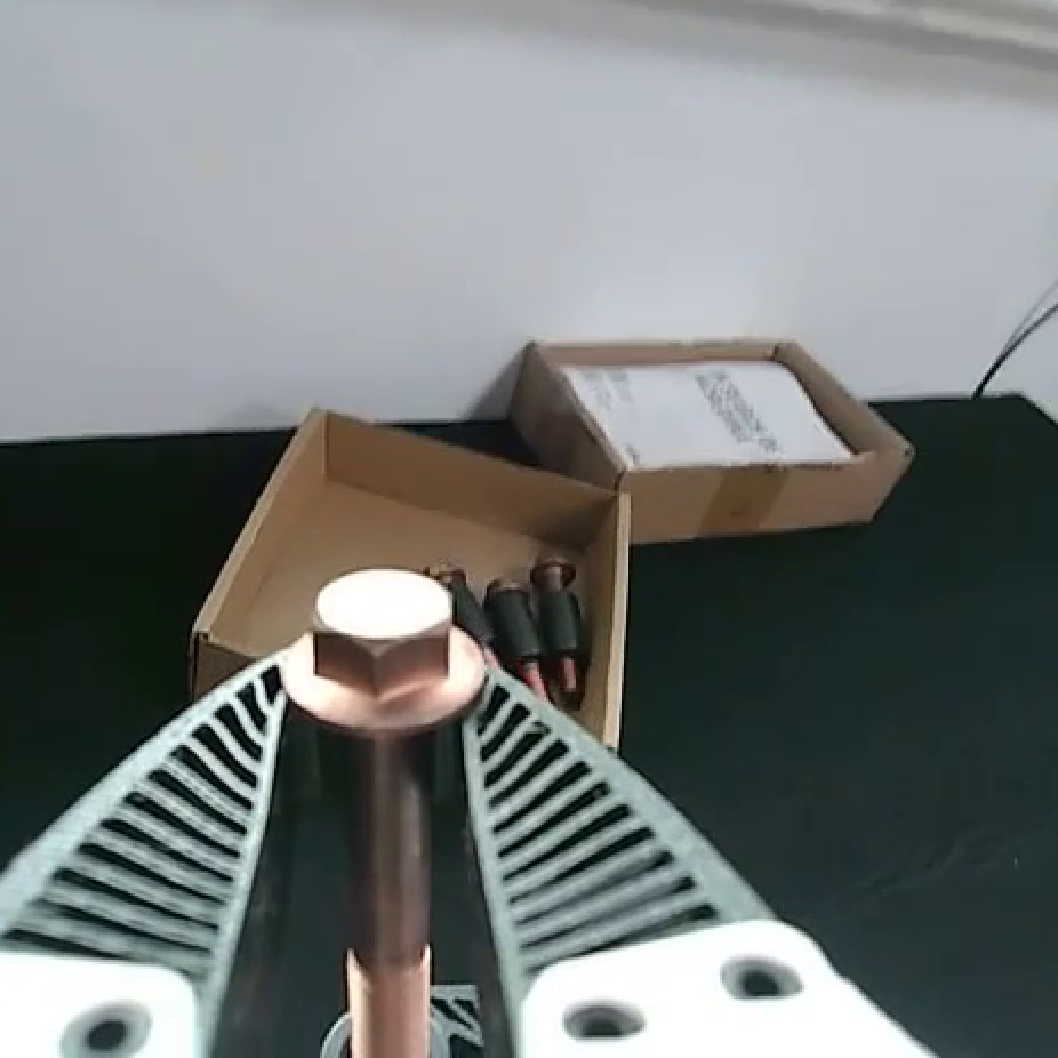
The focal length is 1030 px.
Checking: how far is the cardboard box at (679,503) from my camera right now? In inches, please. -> 20.4 in
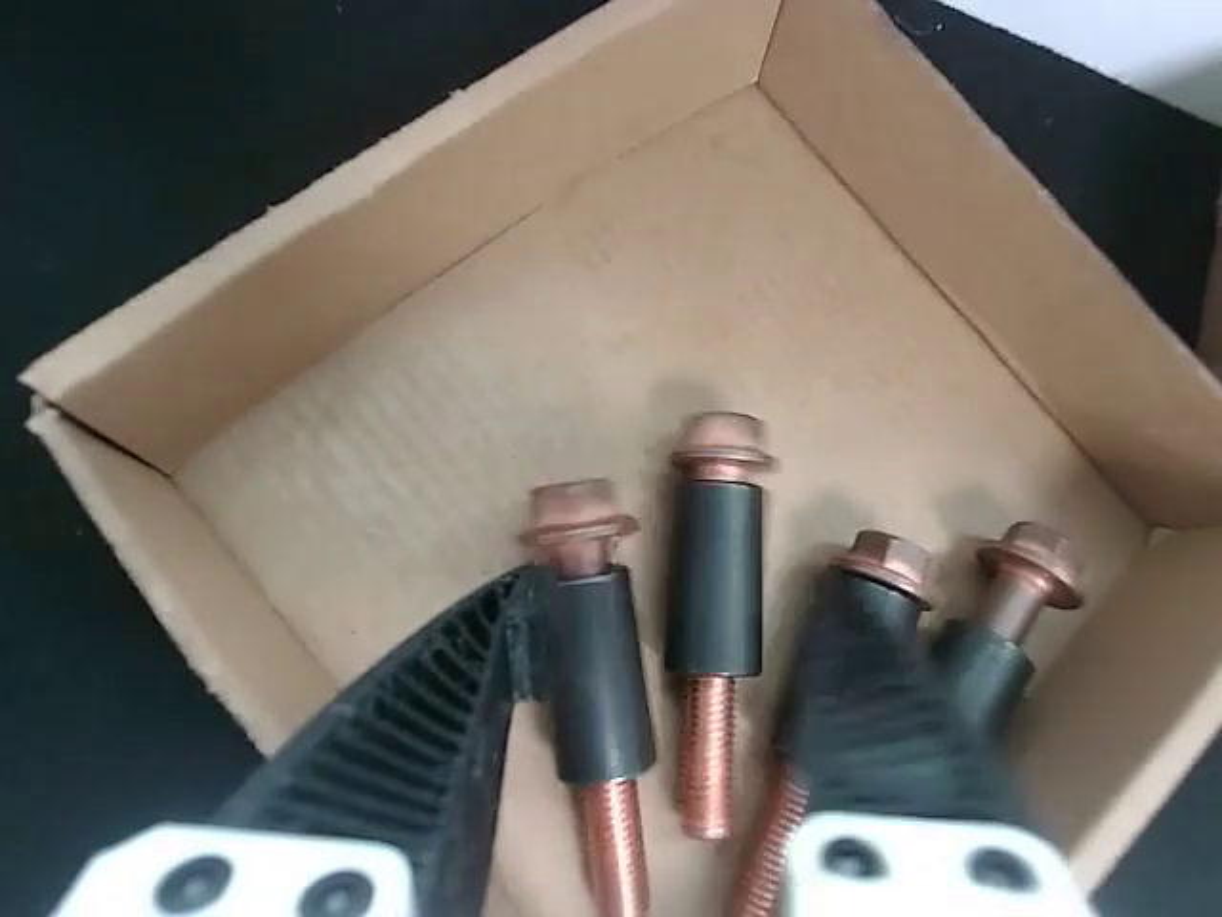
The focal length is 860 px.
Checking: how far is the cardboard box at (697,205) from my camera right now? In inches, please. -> 7.7 in
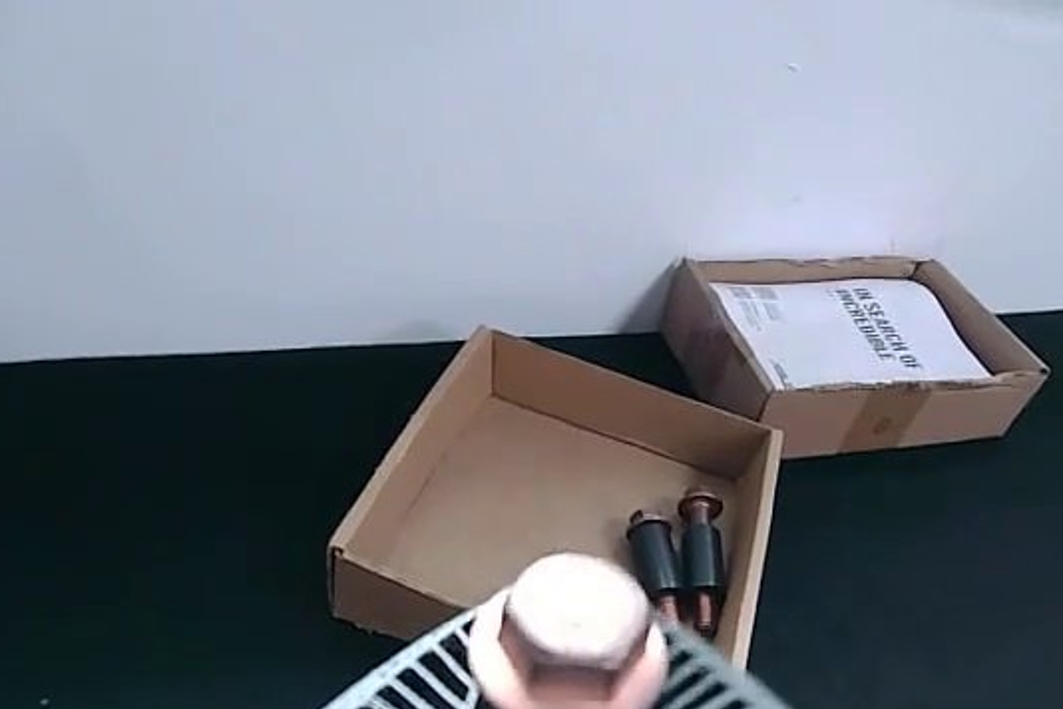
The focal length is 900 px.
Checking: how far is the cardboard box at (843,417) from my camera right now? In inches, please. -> 18.9 in
